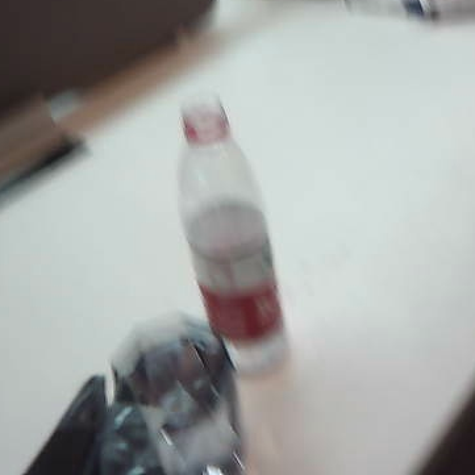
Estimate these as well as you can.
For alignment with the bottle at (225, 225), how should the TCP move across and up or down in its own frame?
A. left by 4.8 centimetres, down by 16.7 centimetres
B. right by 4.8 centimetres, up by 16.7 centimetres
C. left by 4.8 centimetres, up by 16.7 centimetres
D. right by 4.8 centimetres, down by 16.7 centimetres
D
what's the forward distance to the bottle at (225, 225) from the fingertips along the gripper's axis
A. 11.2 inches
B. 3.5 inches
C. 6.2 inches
A
